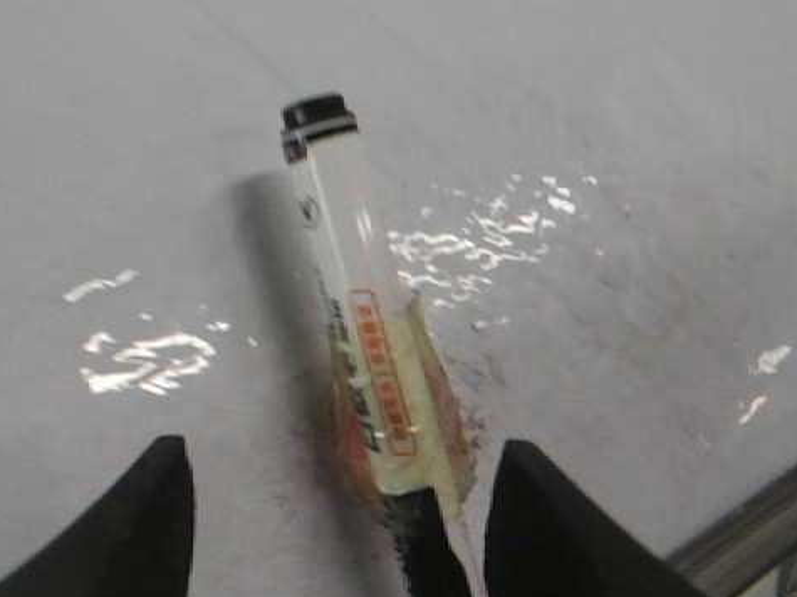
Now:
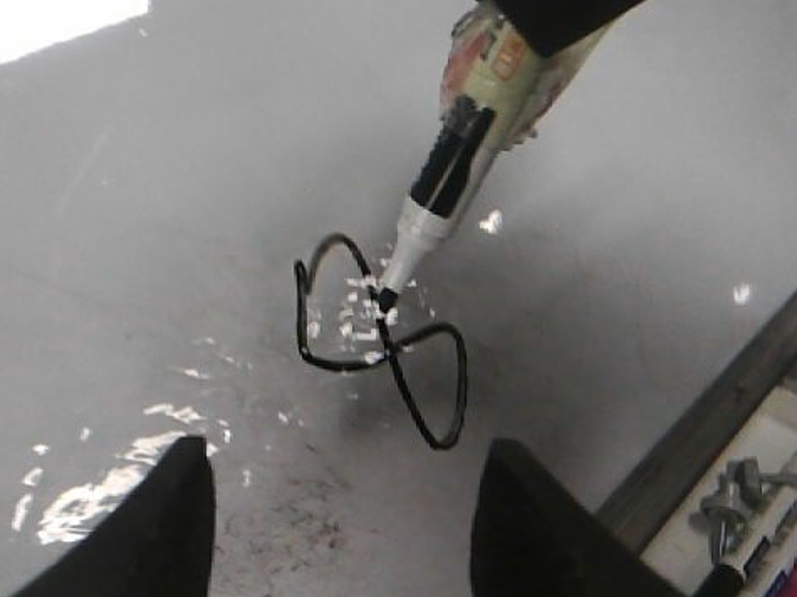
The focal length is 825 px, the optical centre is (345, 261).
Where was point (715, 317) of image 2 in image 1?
out of view
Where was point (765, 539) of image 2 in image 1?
out of view
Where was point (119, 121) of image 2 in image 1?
out of view
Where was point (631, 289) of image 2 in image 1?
out of view
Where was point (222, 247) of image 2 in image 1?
[434, 69]
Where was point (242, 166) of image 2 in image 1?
out of view
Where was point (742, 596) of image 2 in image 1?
out of view
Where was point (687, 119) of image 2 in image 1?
out of view
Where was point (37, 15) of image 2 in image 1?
out of view
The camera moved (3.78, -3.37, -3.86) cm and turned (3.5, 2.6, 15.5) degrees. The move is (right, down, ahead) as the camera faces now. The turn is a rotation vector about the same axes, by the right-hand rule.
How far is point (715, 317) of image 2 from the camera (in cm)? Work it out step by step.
In image 1: out of view, so can't triangulate
Estimated depth ≈ 35.5 cm
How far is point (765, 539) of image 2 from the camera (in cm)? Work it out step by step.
In image 1: out of view, so can't triangulate
Estimated depth ≈ 46.4 cm
